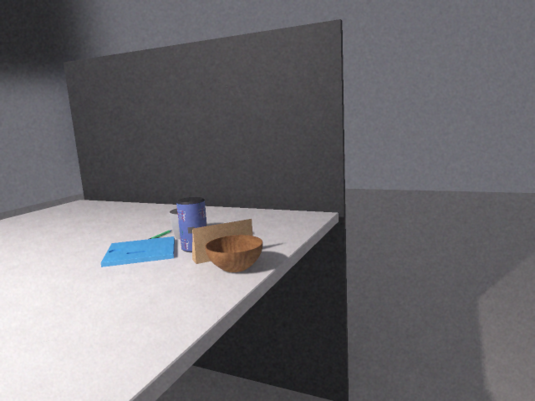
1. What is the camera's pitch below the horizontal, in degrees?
about 12°
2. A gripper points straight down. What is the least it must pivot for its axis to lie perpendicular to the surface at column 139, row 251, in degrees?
about 0°
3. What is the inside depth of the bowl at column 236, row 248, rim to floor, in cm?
about 4 centimeters
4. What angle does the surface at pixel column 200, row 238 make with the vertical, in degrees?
about 0°
